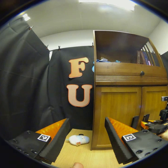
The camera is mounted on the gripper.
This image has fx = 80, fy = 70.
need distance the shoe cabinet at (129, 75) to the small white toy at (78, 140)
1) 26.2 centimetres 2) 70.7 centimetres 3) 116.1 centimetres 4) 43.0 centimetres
2) 70.7 centimetres

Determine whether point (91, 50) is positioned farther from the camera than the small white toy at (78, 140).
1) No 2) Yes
2) Yes

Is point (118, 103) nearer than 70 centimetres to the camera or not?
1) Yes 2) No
1) Yes

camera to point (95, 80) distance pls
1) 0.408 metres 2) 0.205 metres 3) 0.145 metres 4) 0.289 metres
1) 0.408 metres

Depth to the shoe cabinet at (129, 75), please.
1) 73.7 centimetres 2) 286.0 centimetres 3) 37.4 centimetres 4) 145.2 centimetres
3) 37.4 centimetres

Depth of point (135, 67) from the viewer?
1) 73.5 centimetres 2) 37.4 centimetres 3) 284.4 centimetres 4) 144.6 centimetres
2) 37.4 centimetres

